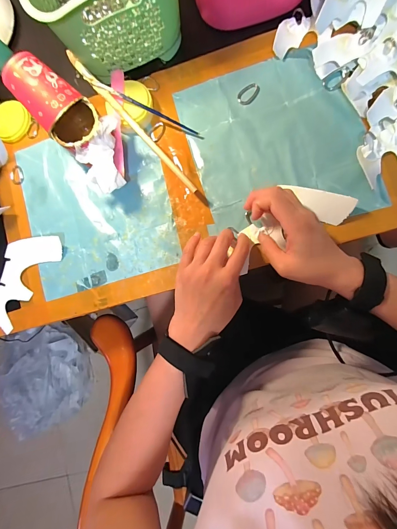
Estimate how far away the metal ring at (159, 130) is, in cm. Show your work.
Opposite edges: (163, 122), (152, 140)
Actual size ≈ 3.1 cm
Apparent size = √((163 − 152)² + (140 − 122)²) = 21 px
Focal length ≈ 260 px
Depth = focal length × actual size ÷ apparent size = 260 × 3.1 ÷ 21 = 38.4 cm
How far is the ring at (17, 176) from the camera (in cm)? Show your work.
Opposite edges: (16, 164), (16, 184)
Actual size ≈ 3.2 cm
Apparent size = 184 − 164 = 20 px
Depth = focal length × actual size ÷ apparent size = 260 × 3.2 ÷ 20 = 41.6 cm
